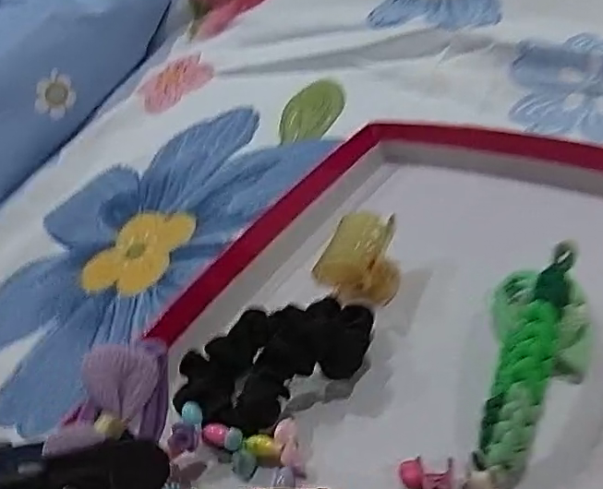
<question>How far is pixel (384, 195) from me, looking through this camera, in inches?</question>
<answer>12.4 inches</answer>
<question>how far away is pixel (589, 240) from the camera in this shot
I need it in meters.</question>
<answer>0.236 meters</answer>
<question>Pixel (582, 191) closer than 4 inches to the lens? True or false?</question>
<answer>false</answer>
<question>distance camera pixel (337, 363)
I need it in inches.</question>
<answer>8.4 inches</answer>
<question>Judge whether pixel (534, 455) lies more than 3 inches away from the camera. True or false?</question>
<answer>true</answer>
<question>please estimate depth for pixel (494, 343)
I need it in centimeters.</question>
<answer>21.1 centimeters</answer>
